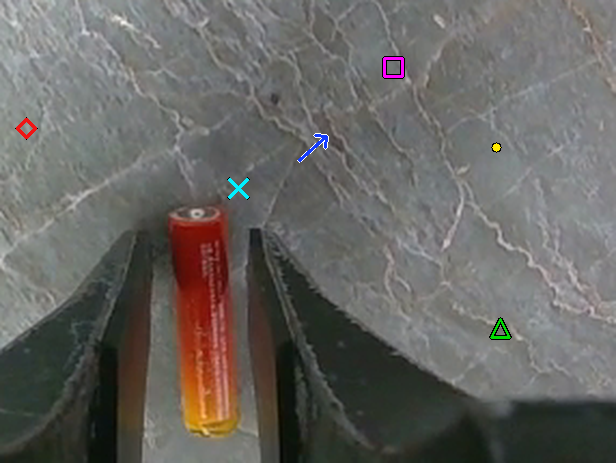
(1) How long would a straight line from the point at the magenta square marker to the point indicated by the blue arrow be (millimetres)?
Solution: 18
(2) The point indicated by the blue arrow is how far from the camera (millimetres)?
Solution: 156
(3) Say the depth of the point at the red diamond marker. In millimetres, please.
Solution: 137
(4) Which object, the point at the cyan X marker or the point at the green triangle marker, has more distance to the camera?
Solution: point at the green triangle marker
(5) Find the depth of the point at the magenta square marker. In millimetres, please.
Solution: 155
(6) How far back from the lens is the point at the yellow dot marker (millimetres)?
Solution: 168
